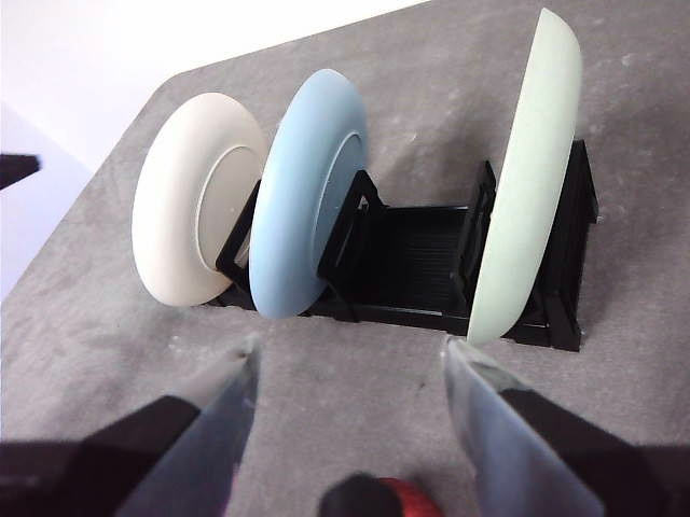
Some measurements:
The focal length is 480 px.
The forward offset of the light blue plate at [317, 153] from the gripper's fingertips along the tool axis is 199 millimeters.
The up/down move of the end effector in its own frame that lines it up with the light blue plate at [317, 153] is 22 millimeters up.
Taken left-right from the claw, the light blue plate at [317, 153] is located 23 millimeters to the left.
